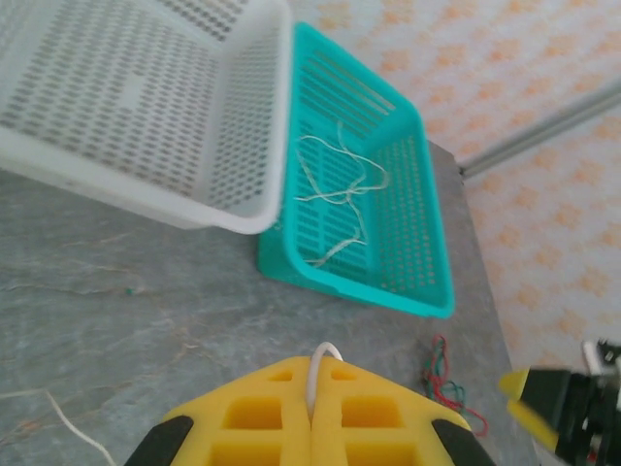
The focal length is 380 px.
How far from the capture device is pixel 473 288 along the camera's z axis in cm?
74.0

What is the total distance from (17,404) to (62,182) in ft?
0.543

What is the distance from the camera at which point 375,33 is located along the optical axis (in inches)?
23.47

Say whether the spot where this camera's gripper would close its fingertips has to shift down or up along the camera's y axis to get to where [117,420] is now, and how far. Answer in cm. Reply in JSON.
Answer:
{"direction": "down", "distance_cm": 11.1}

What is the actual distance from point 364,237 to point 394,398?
504mm

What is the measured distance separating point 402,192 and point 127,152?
1.240 feet

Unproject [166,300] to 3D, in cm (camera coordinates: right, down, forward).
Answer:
(-12.9, 6.2, 35.3)

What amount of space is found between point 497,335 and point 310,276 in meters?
0.569

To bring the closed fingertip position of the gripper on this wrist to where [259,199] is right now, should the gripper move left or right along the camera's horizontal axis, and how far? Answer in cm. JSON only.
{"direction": "left", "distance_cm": 4.3}

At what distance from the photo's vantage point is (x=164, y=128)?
0.413 m

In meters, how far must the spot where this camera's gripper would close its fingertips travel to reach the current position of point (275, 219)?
0.251

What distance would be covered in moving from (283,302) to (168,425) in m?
0.379

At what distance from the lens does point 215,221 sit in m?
0.294

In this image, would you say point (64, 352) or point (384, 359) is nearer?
point (64, 352)

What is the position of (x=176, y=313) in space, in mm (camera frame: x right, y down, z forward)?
(-121, 74, 355)

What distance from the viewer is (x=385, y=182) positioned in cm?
60.0

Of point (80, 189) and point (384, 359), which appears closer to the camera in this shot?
point (80, 189)

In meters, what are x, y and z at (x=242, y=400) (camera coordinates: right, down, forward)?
(-0.012, 0.031, 0.072)

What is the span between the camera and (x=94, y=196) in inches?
13.11

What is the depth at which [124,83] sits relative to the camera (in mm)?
401

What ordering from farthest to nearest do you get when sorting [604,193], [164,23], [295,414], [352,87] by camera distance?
1. [604,193]
2. [352,87]
3. [164,23]
4. [295,414]

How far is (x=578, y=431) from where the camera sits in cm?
35.7

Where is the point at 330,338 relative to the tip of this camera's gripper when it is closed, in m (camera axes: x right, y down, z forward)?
(0.029, 0.092, 0.370)

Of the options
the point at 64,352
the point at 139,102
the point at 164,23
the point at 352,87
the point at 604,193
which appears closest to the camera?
the point at 64,352

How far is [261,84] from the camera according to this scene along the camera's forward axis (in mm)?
428

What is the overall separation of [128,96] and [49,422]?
12.07 inches

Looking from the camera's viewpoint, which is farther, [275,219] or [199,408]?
[275,219]
